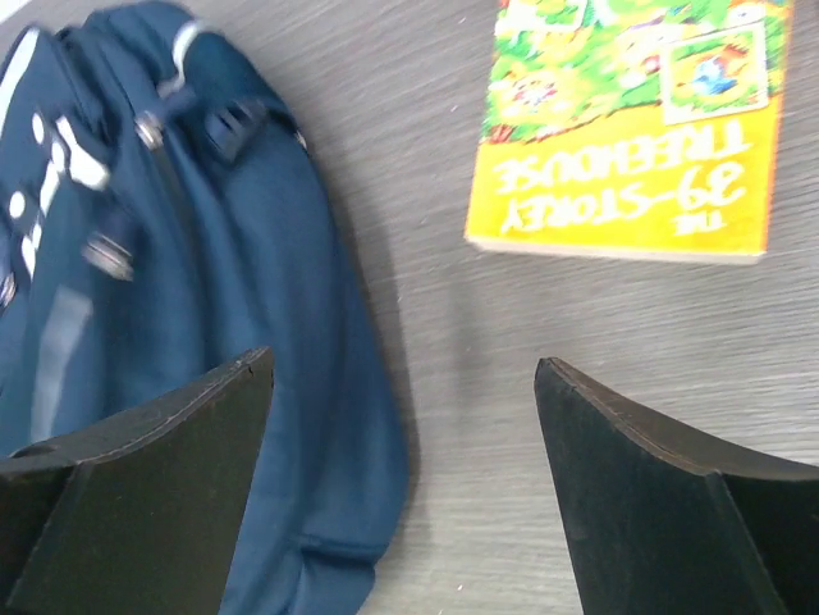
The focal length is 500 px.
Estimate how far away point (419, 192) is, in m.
0.30
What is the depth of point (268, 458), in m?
0.23
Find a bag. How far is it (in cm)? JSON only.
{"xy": [169, 236], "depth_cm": 24.0}
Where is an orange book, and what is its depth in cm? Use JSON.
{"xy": [630, 135], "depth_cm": 23.1}
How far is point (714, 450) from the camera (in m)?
0.08
